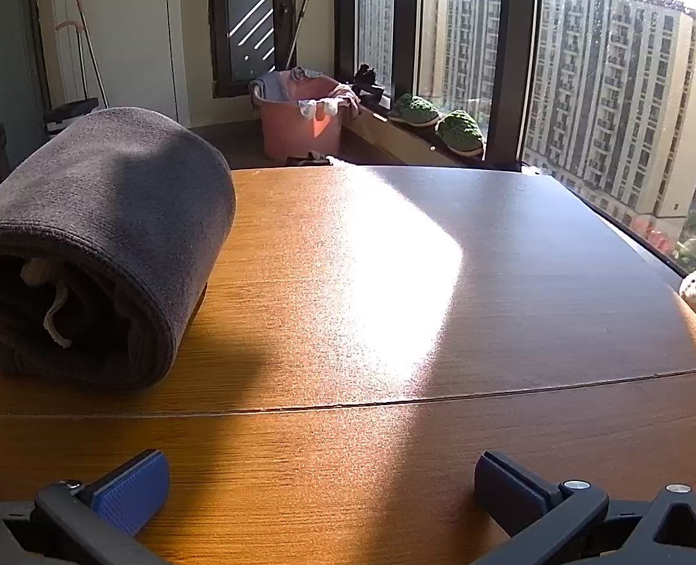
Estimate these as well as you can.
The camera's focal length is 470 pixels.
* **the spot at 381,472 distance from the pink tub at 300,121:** 1912 mm.
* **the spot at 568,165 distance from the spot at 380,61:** 1266 mm.
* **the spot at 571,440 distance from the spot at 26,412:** 230 mm.
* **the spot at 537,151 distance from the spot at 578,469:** 1320 mm.
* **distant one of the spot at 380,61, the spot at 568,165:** The spot at 380,61.
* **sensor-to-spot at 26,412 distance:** 165 mm.
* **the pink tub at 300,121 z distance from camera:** 1902 mm.
